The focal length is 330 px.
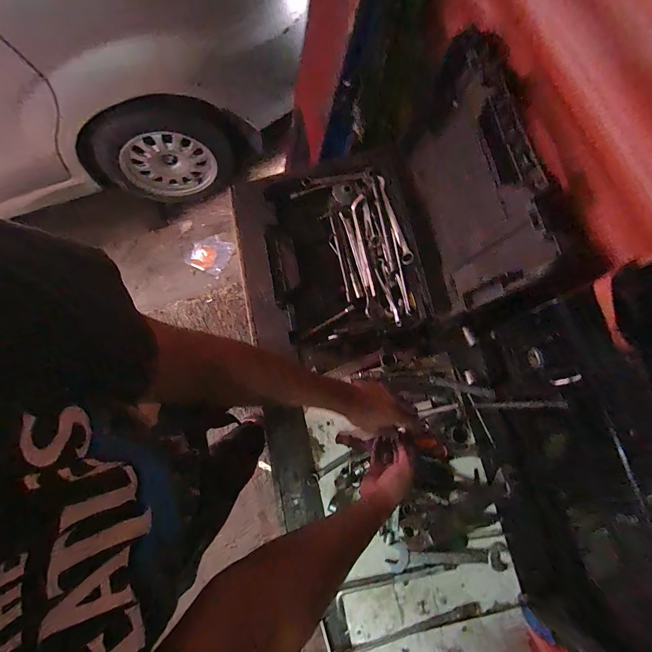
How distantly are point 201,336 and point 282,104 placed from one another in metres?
1.376

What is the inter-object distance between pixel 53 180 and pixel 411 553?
1.915 meters

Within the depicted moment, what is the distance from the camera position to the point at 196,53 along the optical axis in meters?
1.164

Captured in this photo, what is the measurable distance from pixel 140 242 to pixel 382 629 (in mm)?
1794

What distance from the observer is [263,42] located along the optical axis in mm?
1168

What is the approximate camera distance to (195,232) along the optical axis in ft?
5.586

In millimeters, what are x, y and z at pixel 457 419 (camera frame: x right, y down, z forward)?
(285, 202, 713)

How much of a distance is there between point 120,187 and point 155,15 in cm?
74.8

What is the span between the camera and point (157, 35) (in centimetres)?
108.8

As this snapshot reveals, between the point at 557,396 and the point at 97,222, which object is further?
the point at 97,222

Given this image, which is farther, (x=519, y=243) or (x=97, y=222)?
(x=97, y=222)

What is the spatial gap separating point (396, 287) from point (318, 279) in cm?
19.0

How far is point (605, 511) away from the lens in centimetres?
66.5

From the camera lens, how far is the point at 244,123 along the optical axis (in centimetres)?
139.0

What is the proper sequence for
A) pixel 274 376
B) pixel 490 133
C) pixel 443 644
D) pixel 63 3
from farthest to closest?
pixel 63 3, pixel 443 644, pixel 490 133, pixel 274 376

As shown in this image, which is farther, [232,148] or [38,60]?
[232,148]

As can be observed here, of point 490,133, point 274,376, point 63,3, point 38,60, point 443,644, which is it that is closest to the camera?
point 274,376

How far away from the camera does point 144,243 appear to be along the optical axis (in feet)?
5.504

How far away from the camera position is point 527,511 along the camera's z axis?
0.733m

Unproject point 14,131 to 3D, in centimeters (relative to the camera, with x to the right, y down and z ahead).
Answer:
(-118.1, -73.5, 125.1)

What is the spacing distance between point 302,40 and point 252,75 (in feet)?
0.741

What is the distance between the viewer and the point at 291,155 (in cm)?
158.2

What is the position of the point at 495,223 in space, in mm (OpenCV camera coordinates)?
(328, -198, 640)
